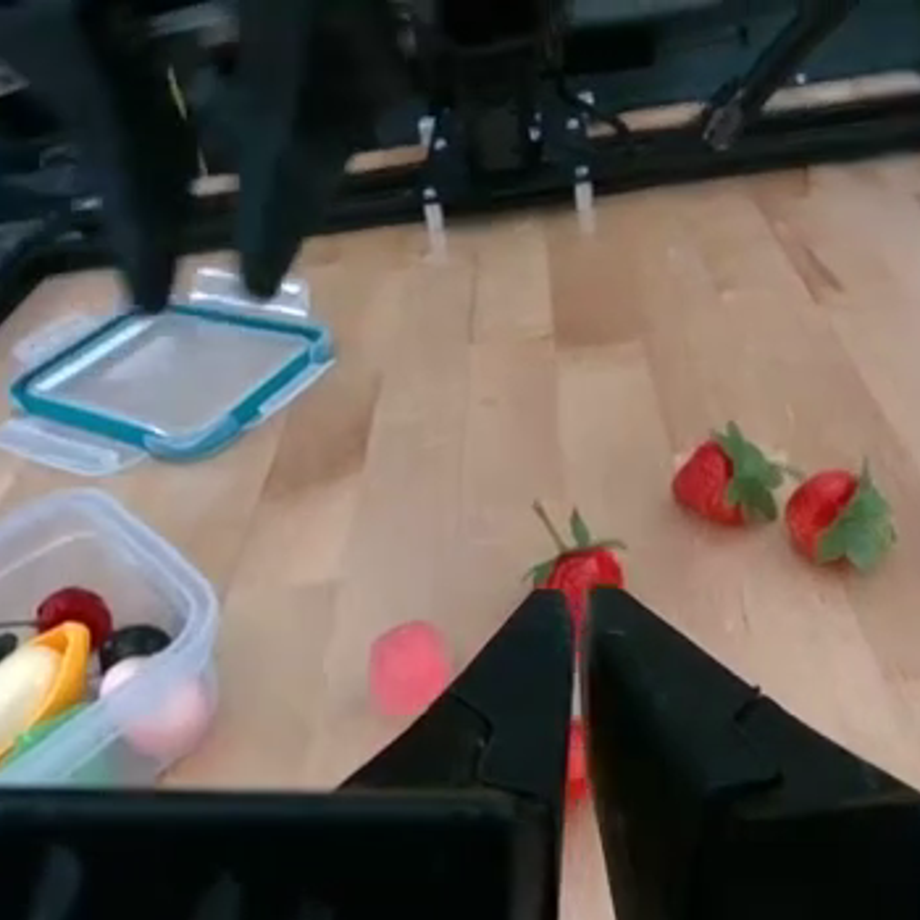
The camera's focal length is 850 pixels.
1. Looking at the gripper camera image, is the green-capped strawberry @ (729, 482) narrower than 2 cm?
no
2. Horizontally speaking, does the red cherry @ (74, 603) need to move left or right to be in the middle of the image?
right
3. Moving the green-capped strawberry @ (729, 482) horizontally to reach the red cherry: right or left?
left
